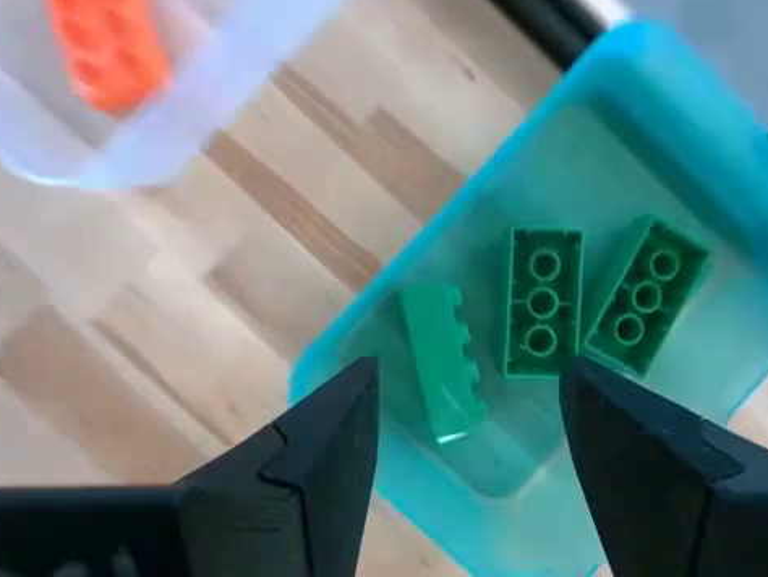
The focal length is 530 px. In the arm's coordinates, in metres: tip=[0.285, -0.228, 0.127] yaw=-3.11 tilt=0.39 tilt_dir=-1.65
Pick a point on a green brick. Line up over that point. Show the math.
Green brick: pixel (439, 334)
Spot straight below the gripper: (442, 339)
Offset right in the image ≈ -0.001 m
Offset up in the image ≈ 0.002 m
Image right, in the arm's axes = (cos(yaw), sin(yaw)) = (cos(-3.11), sin(-3.11)) = (-1.000, -0.032)
Image up, in the arm's axes = (-sin(yaw), cos(yaw)) = (0.032, -1.000)
Move = offset right * image right + offset up * image up = -0.001 * (-1.000, -0.032) + 0.002 * (0.032, -1.000) = (0.001, -0.002) m
Target = tip + move = (0.285, -0.228) + (0.001, -0.002) = (0.286, -0.230) m
Distance to move = sqrt(0.001^2 + (-0.002)^2) = 0.002 m
Lined up before moving (within 0.02 m)? 0.002 < 0.02, so yes
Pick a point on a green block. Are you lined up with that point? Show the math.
Green block: pixel (543, 284)
Spot straight below the gripper: (442, 339)
Offset right in the image ≈ 0.044 m
Offset up in the image ≈ 0.022 m
Image right, in the arm's axes = (cos(yaw), sin(yaw)) = (cos(-3.11), sin(-3.11)) = (-1.000, -0.032)
Image up, in the arm's axes = (-sin(yaw), cos(yaw)) = (0.032, -1.000)
Move = offset right * image right + offset up * image up = 0.044 * (-1.000, -0.032) + 0.022 * (0.032, -1.000) = (-0.043, -0.023) m
Target = tip + move = (0.285, -0.228) + (-0.043, -0.023) = (0.242, -0.251) m
Distance to move = sqrt((-0.043)^2 + (-0.023)^2) = 0.049 m
Lined up (within 0.02 m)? 0.049 >= 0.02, so no
